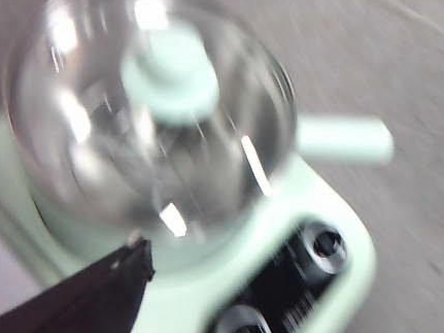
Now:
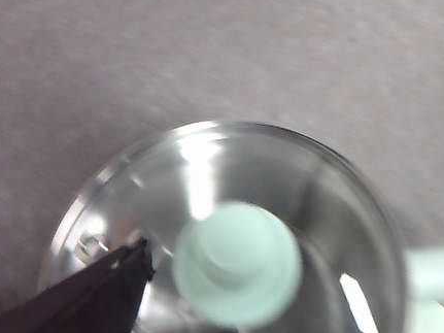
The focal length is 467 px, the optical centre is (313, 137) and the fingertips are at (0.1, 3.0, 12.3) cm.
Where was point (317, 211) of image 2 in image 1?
[234, 86]
